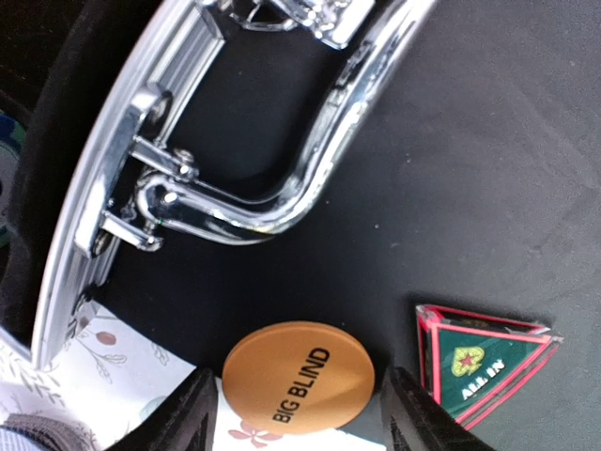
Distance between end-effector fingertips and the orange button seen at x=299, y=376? 0.007 m, roughly.
